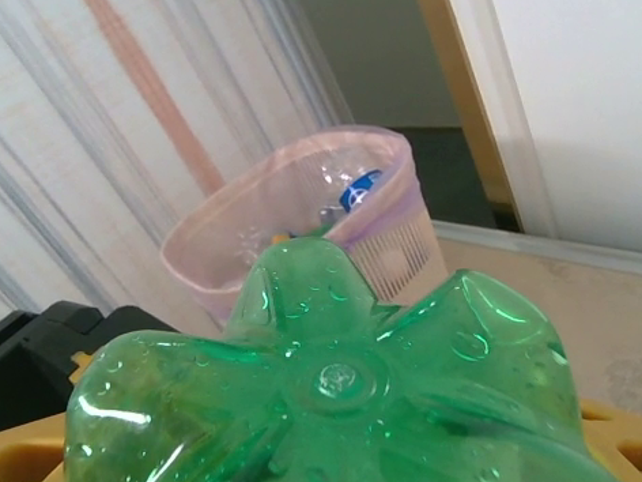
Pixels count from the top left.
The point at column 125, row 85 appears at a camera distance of 28.5 in.
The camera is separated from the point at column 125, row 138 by 29.0 in.
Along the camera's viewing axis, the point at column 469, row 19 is 27.8 in out.
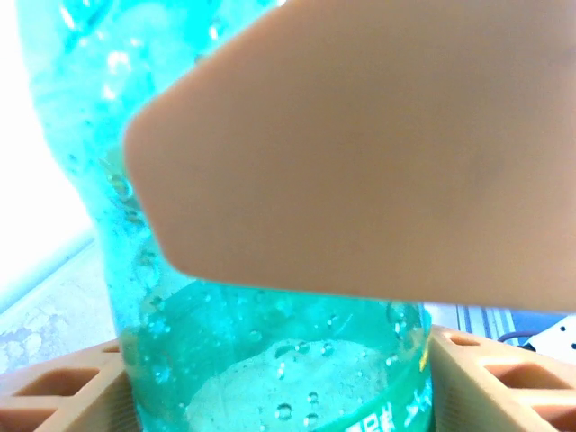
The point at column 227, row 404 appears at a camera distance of 2.6 in.
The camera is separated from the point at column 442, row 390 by 3.0 in.
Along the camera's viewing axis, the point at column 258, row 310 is 2.5 in out.
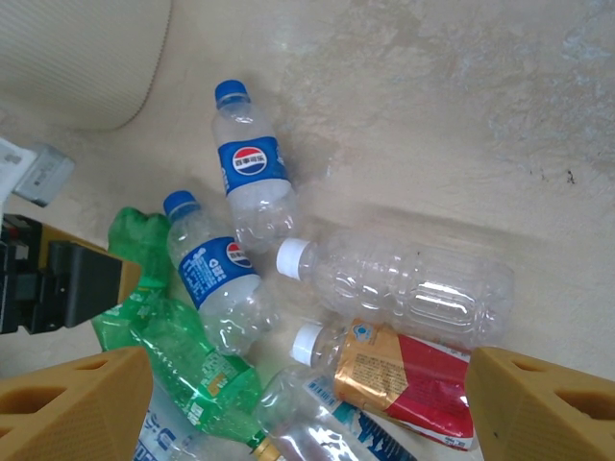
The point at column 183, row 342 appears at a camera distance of 12.2 in.
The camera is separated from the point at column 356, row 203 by 12.7 in.
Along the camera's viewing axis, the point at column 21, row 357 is 17.6 in out.
